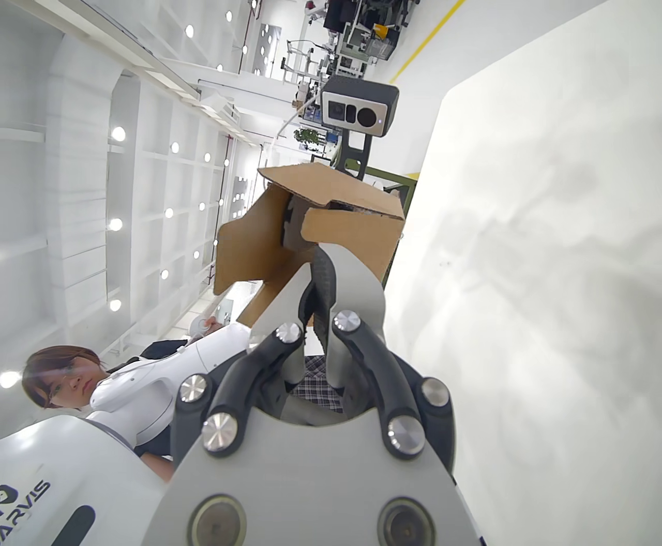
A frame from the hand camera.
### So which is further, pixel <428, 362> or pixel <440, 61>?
pixel <440, 61>

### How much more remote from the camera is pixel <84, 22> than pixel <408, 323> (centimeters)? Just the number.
207

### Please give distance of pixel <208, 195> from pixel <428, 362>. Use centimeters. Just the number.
739

